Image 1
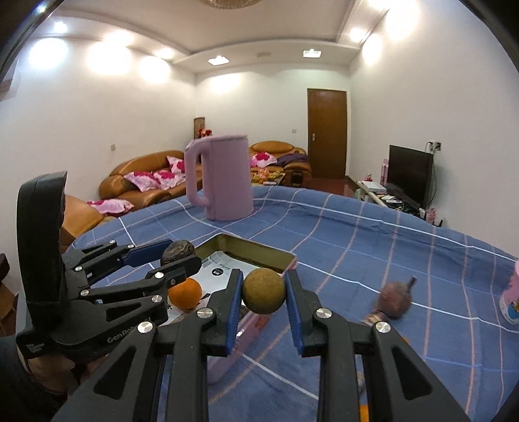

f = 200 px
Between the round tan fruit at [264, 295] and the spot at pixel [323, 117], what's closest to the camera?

round tan fruit at [264, 295]

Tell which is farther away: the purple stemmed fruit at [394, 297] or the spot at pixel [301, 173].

spot at pixel [301, 173]

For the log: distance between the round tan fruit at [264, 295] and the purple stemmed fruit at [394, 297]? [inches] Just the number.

7.7

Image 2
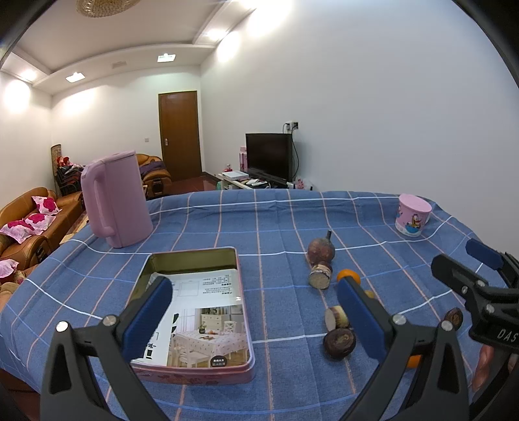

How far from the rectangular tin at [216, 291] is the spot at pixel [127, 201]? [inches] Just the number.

11.6

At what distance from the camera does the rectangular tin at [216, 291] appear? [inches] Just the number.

11.2

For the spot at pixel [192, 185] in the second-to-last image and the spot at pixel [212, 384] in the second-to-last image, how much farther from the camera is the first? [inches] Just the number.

11.4

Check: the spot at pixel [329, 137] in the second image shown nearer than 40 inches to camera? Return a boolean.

false

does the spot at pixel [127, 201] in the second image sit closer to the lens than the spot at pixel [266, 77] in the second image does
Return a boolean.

true

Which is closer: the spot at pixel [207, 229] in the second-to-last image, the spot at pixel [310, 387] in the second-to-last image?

spot at pixel [310, 387] in the second-to-last image

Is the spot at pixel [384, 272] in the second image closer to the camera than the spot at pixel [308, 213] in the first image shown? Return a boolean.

true

